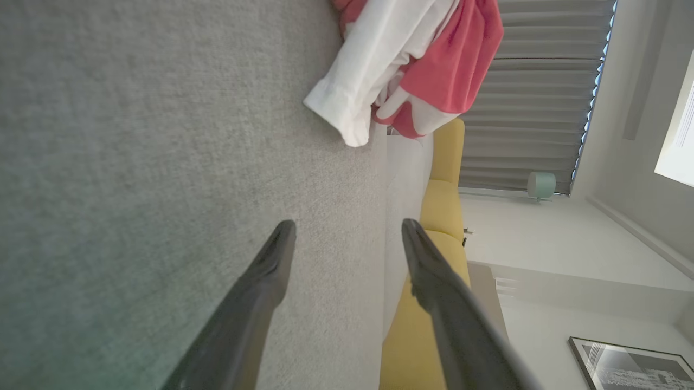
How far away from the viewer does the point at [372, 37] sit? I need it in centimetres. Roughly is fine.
12 cm.

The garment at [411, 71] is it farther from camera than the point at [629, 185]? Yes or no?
No.

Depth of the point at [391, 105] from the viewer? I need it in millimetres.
199 mm.

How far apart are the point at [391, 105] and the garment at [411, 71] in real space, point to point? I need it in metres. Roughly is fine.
0.03 m.

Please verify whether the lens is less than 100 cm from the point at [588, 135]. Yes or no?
No.

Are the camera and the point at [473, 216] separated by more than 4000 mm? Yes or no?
No.

